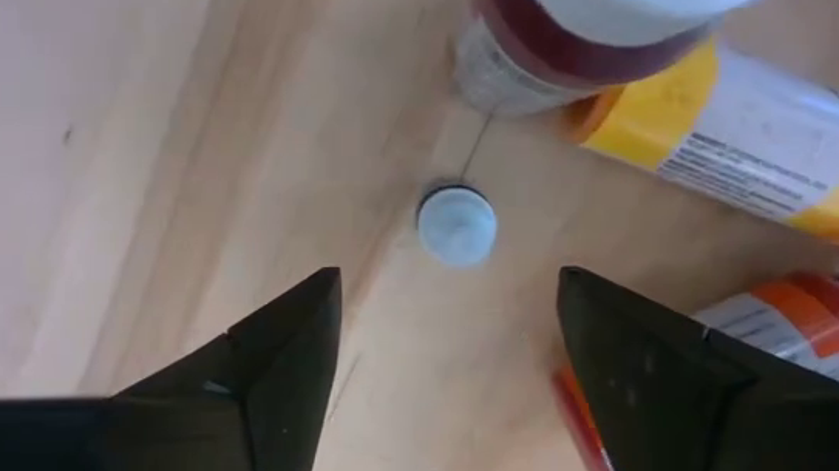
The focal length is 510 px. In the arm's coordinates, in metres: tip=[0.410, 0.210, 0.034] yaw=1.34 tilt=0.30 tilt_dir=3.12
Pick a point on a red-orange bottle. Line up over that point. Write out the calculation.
Red-orange bottle: pixel (787, 337)
Spot straight below the gripper: (460, 266)
Error right in the image ≈ 0.077 m
Error up in the image ≈ -0.012 m
Image right, in the arm's axes = (cos(yaw), sin(yaw)) = (cos(1.34), sin(1.34)) = (0.229, 0.973)
Image up, in the arm's axes = (-sin(yaw), cos(yaw)) = (-0.973, 0.229)
Move = error right × image right + error up × image up = 0.077 × (0.229, 0.973) + (-0.012) × (-0.973, 0.229) = (0.029, 0.072) m
Goal = tip + move = (0.410, 0.210) + (0.029, 0.072) = (0.439, 0.282) m
Length of the move = √(0.029² + 0.072²) = 0.078 m
Lined up already (within 0.02 m)? 0.078 ≥ 0.02, so no
